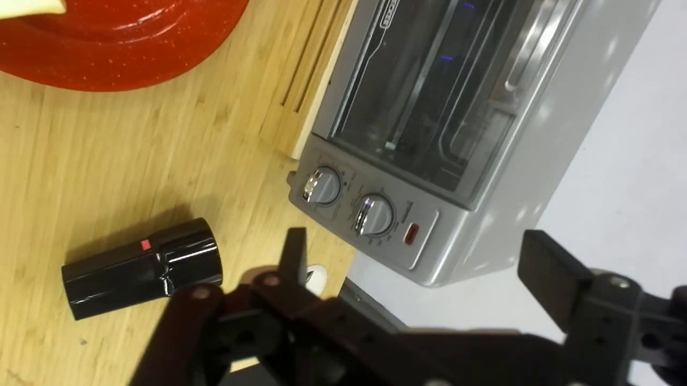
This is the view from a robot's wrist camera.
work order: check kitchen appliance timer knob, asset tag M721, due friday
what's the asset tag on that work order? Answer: M721
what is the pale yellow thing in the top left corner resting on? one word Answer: plate
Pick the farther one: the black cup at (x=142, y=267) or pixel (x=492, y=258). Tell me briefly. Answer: Pixel (x=492, y=258), by depth.
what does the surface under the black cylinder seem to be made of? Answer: it looks like it's made of light wood.
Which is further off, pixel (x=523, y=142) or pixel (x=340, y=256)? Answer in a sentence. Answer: Pixel (x=340, y=256) is the more distant one.
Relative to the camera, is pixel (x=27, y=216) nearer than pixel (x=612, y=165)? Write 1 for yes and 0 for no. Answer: 1
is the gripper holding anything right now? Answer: no, its jaws are open with nothing gripped between them.
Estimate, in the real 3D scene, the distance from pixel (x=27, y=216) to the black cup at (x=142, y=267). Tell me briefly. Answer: About 0.102 metres apart.
